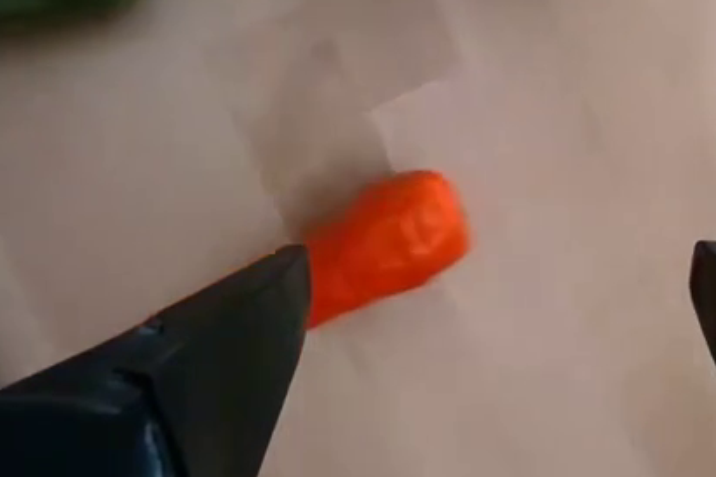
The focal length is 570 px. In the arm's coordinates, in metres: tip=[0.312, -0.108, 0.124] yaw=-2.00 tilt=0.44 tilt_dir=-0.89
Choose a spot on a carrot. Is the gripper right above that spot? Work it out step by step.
Carrot: pixel (382, 242)
Spot straight below the gripper: (421, 238)
Gap right in the image ≈ -0.014 m
Gap up in the image ≈ -0.001 m
Image right, in the arm's axes = (cos(yaw), sin(yaw)) = (cos(-2.00), sin(-2.00)) = (-0.416, -0.909)
Image up, in the arm's axes = (-sin(yaw), cos(yaw)) = (0.909, -0.416)
Move = gap right * image right + gap up * image up = -0.014 * (-0.416, -0.909) + (-0.001) * (0.909, -0.416) = (0.005, 0.013) m
Goal = tip + move = (0.312, -0.108) + (0.005, 0.013) = (0.317, -0.095) m
Length of the move = sqrt(0.005^2 + 0.013^2) = 0.014 m
Lined up (within 0.02 m)? 0.014 < 0.02, so yes
